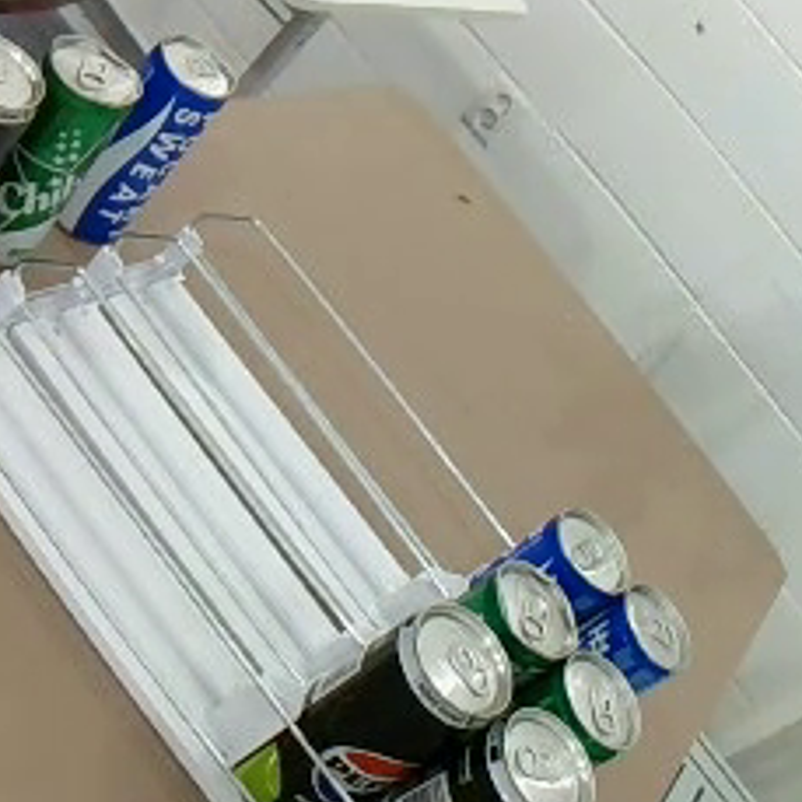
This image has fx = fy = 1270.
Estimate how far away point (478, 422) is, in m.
0.916
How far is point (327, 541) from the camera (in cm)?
72.3
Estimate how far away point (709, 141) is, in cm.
197.6
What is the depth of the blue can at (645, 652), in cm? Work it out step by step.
True span ≈ 4.7 cm
Edge pixels: (613, 604), (663, 680)
Span in pixels = √((663 − 613)² + (680 − 604)²) = 91 px
Distance from the camera = focal length × true span ÷ span in pixels = 1270 × 4.7 ÷ 91 = 65.6 cm
